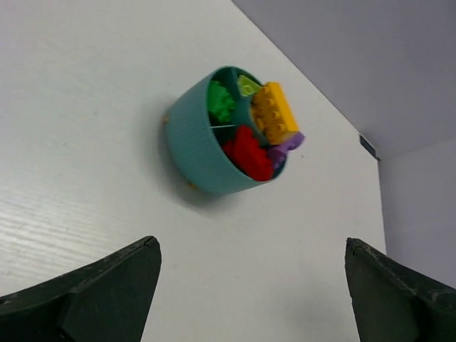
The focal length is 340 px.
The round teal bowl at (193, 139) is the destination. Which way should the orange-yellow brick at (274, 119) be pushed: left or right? left
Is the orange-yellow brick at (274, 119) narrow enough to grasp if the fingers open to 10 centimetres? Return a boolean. true
